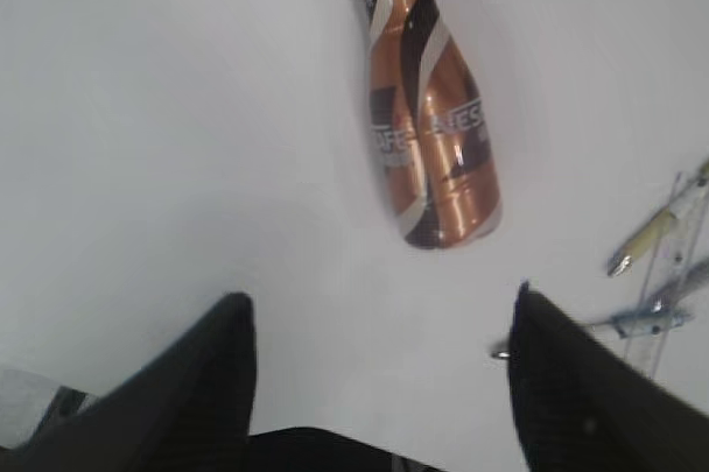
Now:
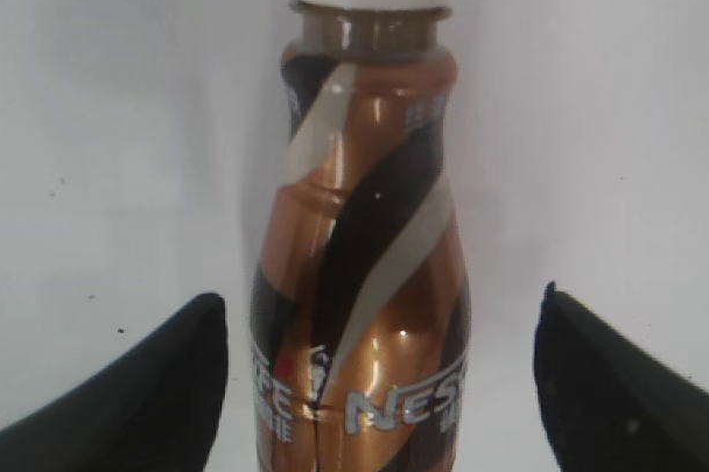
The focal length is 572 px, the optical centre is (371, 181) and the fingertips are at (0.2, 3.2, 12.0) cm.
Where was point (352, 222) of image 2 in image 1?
[408, 36]
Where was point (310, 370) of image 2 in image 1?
[408, 117]
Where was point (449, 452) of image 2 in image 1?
[490, 158]
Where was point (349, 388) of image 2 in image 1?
[429, 117]
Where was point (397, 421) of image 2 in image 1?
[456, 129]
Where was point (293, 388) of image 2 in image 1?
[404, 129]
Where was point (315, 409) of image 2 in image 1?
[415, 137]
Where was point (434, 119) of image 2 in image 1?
out of view
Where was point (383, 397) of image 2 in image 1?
[445, 117]
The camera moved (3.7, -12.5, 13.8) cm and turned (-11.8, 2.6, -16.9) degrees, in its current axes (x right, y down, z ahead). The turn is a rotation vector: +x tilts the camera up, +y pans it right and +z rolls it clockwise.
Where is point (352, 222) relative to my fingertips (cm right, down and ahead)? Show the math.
In image 1: (408, 36)
Lens distortion: small
With the camera's turn undone = (408, 36) rotated by (11.8, -2.6, 16.9) degrees = (446, -81)
Shift in y = -81 - 222 = -303 px
Pixels from centre = -81 - 181 = -262 px
Depth = (focal length * move down - pixels from centre * move ahead) / shift = (572 * (-12.5) - (-262) * 13.8) / (-303) = (-7150 - (-3615.6)) / (-303) = -3534.4 / (-303) = 11.7 cm
Right of the camera = (x - centre x) * depth / focal length = (352 - 371) * 11.7 / 572 = -0.4 cm
Down from the camera = (y - centre y) * depth / focal length = (222 - 181) * 11.7 / 572 = 0.8 cm
From the fingertips = (right, down, depth) - fingertips = (-0.4, 0.8, 11.7) - (0.2, 3.2, 12.0) = (-0.6, -2.4, -0.3) cm
Between the fingers? no
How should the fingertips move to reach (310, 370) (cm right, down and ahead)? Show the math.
In image 1: (408, 117)
Lens distortion: small
With the camera's turn undone = (408, 117) rotated by (11.8, -2.6, 16.9) degrees = (419, 6)
Shift in y = 6 - 370 = -364 px
Pixels from centre = 6 - 181 = -175 px
Depth = (focal length * move down - pixels from centre * move ahead) / shift = (572 * (-12.5) - (-175) * 13.8) / (-364) = (-7150 - (-2415)) / (-364) = -4735 / (-364) = 13.0 cm
Right of the camera = (x - centre x) * depth / focal length = (310 - 371) * 13.0 / 572 = -1.4 cm
Down from the camera = (y - centre y) * depth / focal length = (370 - 181) * 13.0 / 572 = 4.3 cm
From the fingertips = (right, down, depth) - fingertips = (-1.4, 4.3, 13.0) - (0.2, 3.2, 12.0) = (-1.6, 1.1, 1.0) cm
Between the fingers? maybe
